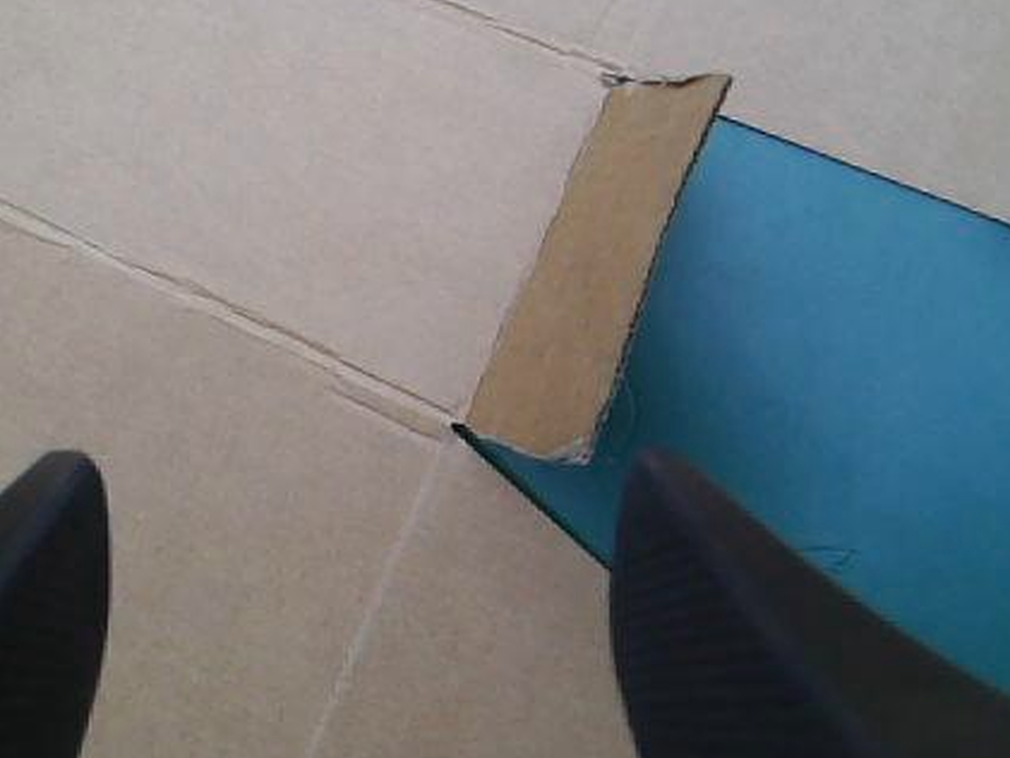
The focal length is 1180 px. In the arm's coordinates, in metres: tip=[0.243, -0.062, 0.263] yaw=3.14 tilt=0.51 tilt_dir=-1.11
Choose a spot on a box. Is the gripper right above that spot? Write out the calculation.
Box: at (178, 137)
Where the gripper would land: (501, 431)
Error right in the picture: about -0.094 m
Error up in the picture: about 0.074 m
Picture right, in the arm's axes = (cos(yaw), sin(yaw)) = (cos(3.14), sin(3.14)) = (-1.000, 0.002)
Picture up, in the arm's axes = (-sin(yaw), cos(yaw)) = (-0.002, -1.000)
Move = error right * picture right + error up * picture up = -0.094 * (-1.000, 0.002) + 0.074 * (-0.002, -1.000) = (0.094, -0.074) m
Goal = tip + move = (0.243, -0.062) + (0.094, -0.074) = (0.337, -0.136) m
Length of the move = sqrt(0.094^2 + (-0.074)^2) = 0.120 m
Lined up (within 0.02 m)? 0.120 >= 0.02, so no
